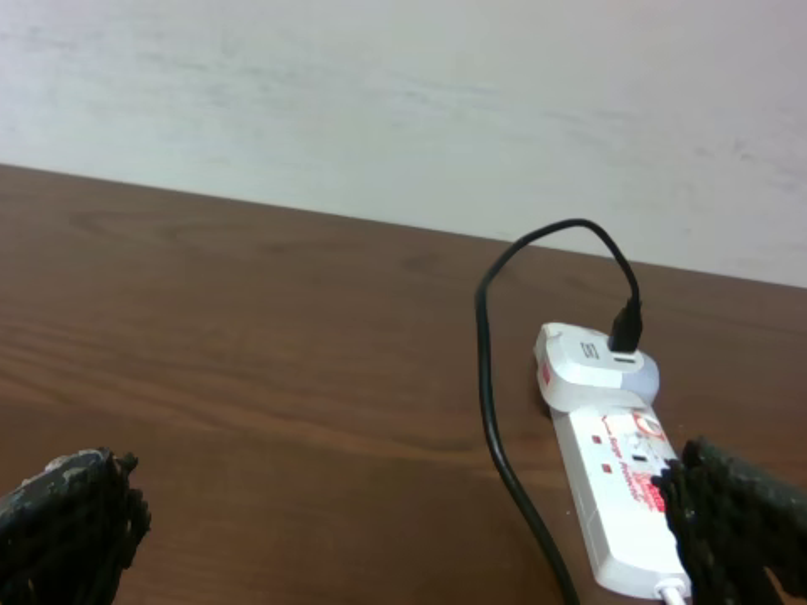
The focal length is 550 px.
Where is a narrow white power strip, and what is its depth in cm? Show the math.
Position in the image: (599, 384)
Endpoints: (566, 472), (674, 451)
Apparent size = sqrt((674 - 566)**2 + (472 - 451)**2) = 110 px
Actual size ~ 6.5 cm
Distance from the camera = focal length * actual size / apparent size = 550 * 6.5 / 110 = 32.5 cm
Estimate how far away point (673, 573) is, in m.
0.260
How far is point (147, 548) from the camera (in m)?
0.257
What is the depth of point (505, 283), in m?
0.541
